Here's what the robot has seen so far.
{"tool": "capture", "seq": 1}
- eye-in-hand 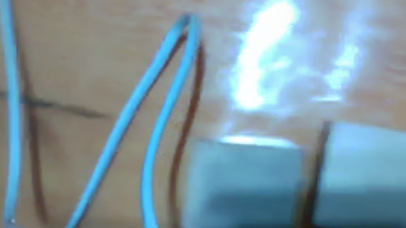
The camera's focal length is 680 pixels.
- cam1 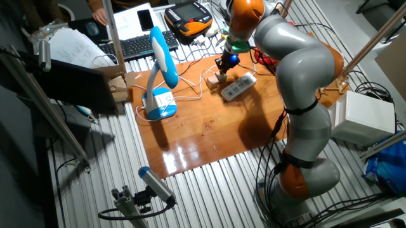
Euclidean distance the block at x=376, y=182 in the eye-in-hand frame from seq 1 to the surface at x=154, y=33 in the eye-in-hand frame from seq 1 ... 5.4 in
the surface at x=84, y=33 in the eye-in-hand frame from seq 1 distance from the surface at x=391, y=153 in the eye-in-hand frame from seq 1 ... 6.6 in
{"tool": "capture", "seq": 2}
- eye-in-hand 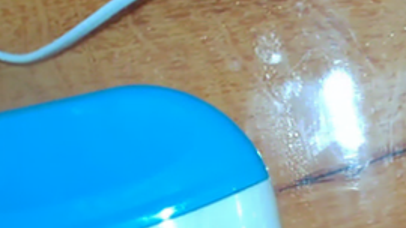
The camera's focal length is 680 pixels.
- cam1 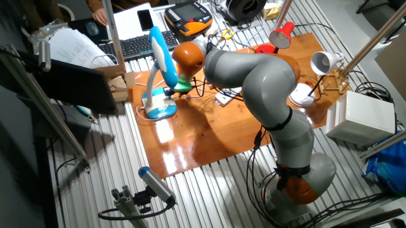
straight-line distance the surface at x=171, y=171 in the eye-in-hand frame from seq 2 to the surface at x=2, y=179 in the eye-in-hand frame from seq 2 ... 2.3 in
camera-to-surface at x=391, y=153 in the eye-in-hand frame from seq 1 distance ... 11.7 in
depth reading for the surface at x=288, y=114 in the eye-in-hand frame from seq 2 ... 9.7 in
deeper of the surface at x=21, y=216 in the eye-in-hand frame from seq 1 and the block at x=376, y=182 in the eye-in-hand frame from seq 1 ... the surface at x=21, y=216 in the eye-in-hand frame from seq 1
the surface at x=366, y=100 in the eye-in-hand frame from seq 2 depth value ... 9.6 in
